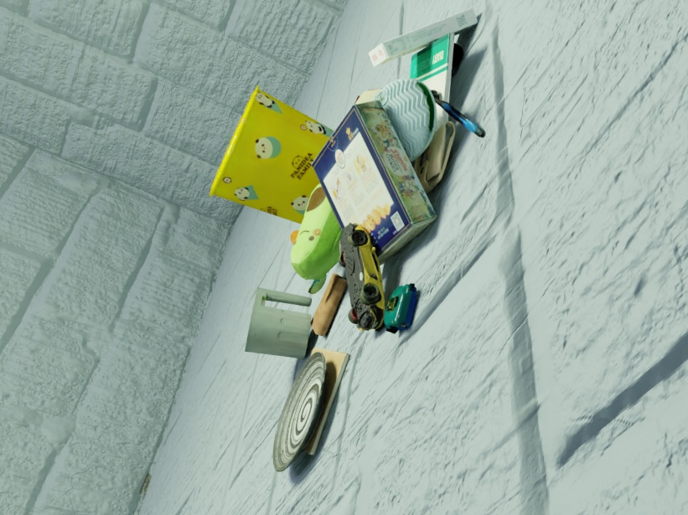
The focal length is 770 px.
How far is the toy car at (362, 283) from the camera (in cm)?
102.9
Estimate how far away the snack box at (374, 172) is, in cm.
104.9
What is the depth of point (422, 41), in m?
1.170
